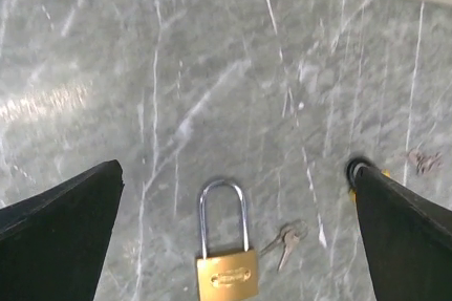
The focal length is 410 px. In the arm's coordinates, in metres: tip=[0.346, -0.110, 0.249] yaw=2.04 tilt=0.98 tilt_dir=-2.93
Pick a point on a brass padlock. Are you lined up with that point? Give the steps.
Brass padlock: at (227, 275)
Spot straight below the gripper: (156, 156)
Offset right in the picture: about 0.067 m
Offset up in the picture: about -0.110 m
Picture right, in the arm's axes = (cos(yaw), sin(yaw)) = (cos(2.04), sin(2.04)) = (-0.452, 0.892)
Picture up, in the arm's axes = (-sin(yaw), cos(yaw)) = (-0.892, -0.452)
Move = offset right * picture right + offset up * picture up = 0.067 * (-0.452, 0.892) + (-0.110) * (-0.892, -0.452) = (0.068, 0.109) m
Target = tip + move = (0.346, -0.110) + (0.068, 0.109) = (0.414, -0.001) m
Distance to move = sqrt(0.068^2 + 0.109^2) = 0.128 m
Lined up (within 0.02 m)? 0.128 >= 0.02, so no
